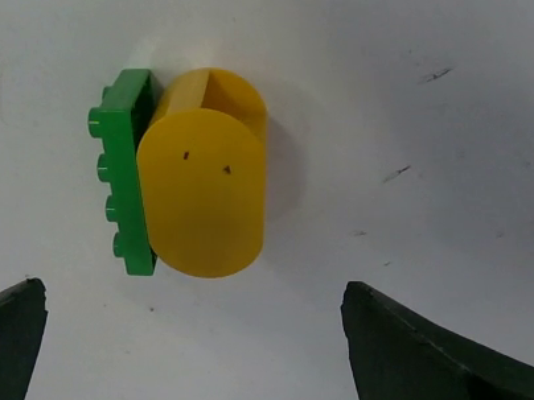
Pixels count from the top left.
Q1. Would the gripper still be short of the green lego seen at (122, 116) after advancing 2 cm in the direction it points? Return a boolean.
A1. True

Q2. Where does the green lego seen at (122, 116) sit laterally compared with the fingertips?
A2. 20 mm to the left.

